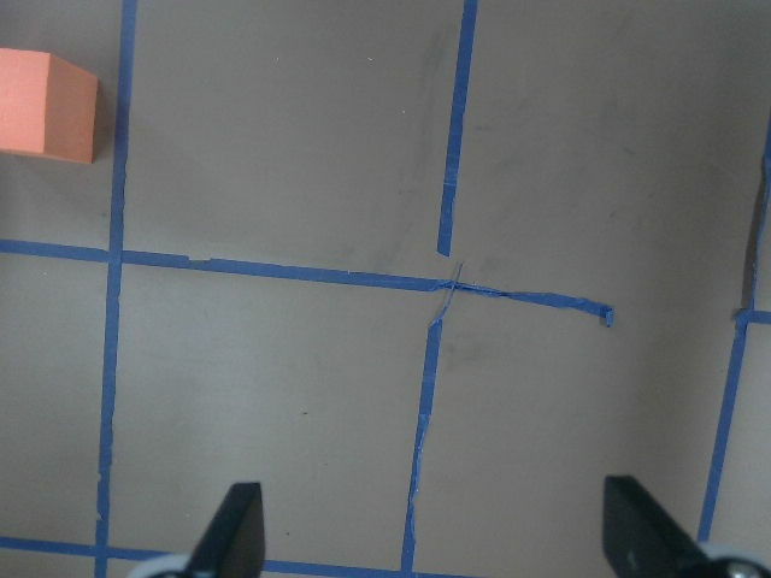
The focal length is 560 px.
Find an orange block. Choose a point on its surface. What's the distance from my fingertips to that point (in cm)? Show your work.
Where the fingertips would meet: at (429, 491), depth ≈ 16.0 cm
Orange block: at (46, 93), depth ≈ 35.0 cm
Forward = object depth - fingertip depth = 35.0 - 16.0 = 19.0 cm
Right of the fingertips ≈ -22.6 cm
Down from the fingertips ≈ -18.2 cm
Straight-line distance = √(forward² + right² + down²) = √(19.0² + (-22.6)² + (-18.2)²) = 34.7 cm
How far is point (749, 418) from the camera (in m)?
0.446
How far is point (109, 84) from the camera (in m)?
0.405
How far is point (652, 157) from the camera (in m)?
0.418
